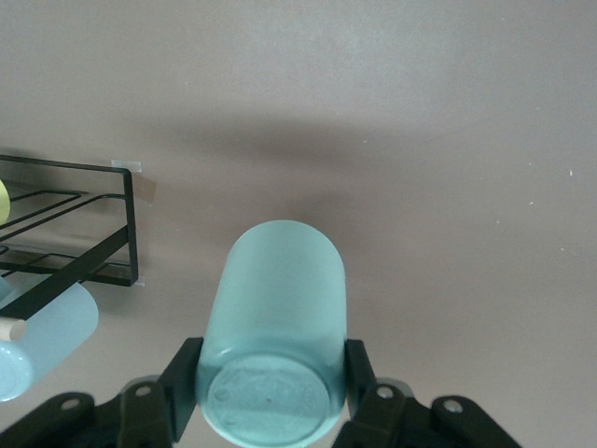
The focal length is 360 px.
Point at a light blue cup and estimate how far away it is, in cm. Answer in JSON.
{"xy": [270, 389], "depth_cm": 12.7}
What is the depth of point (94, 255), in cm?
32.1
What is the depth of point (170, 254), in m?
0.397
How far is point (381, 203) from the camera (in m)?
0.363
